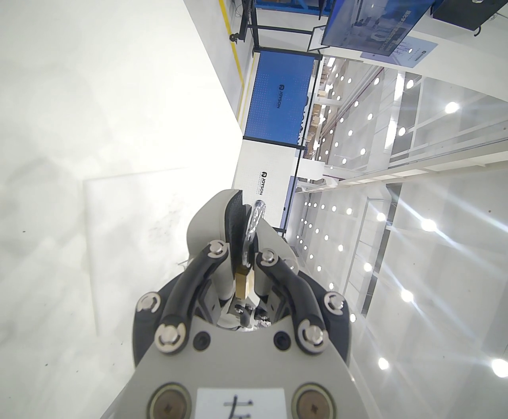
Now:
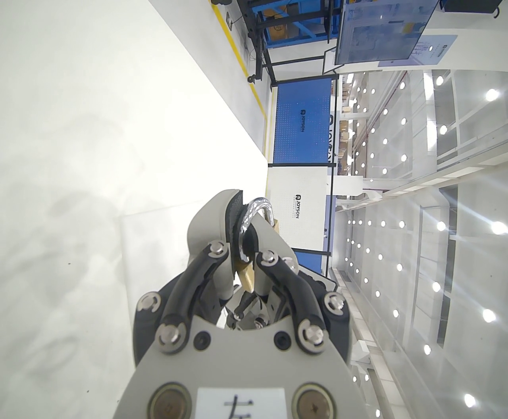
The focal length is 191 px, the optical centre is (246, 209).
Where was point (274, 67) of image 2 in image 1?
[259, 30]
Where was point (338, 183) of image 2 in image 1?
[302, 166]
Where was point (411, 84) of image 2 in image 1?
[385, 82]
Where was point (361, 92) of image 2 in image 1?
[338, 79]
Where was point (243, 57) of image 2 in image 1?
[229, 10]
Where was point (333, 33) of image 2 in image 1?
[325, 10]
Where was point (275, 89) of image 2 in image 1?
[257, 55]
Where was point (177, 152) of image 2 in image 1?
[154, 112]
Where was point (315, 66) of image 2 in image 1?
[301, 41]
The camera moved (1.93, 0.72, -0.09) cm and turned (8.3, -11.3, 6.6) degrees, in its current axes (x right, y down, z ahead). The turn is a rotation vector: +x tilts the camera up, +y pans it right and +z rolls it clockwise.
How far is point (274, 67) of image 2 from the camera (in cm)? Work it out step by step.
In image 1: (259, 30)
Lens distortion: too large to triangulate
Depth by eye ≈ 294.7 cm
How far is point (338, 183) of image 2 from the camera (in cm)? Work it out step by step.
In image 1: (302, 166)
Lens distortion: small
Corrected for the turn = (302, 166) rotated by (-8.3, 11.3, -6.6) degrees = (340, 183)
Shift in x = 340 − 338 = 2 px, too small to triangulate
Depth by eye ≈ 502.6 cm
